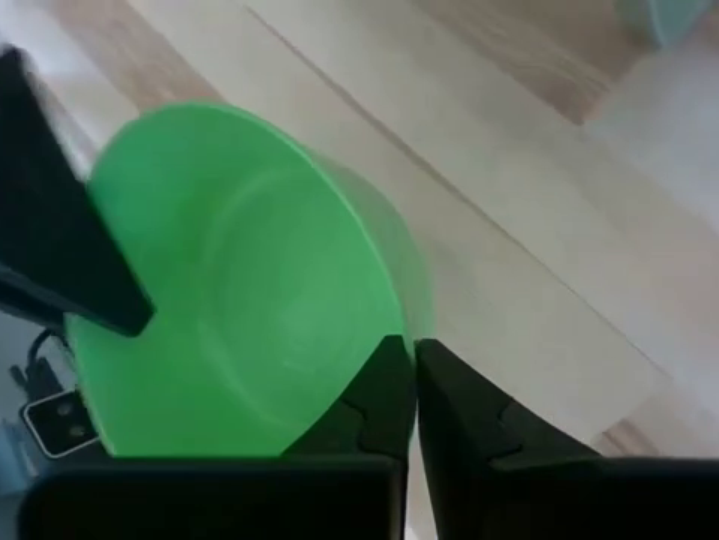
How much deeper does the surface at (345,351) sit in the image than the surface at (366,446)? Give it in cm. Roughly is fine. Say it as you would aloud.
eight centimetres
Estimate the true distance between the surface at (270,399) and the surface at (698,65). Give it in cm. Roughly is fine. Say it as you would aloud.
seventeen centimetres
How far is the surface at (324,345) from where the picture was taken? Give it in cm. Roughly is fine. Say it as you would aloud.
fifteen centimetres
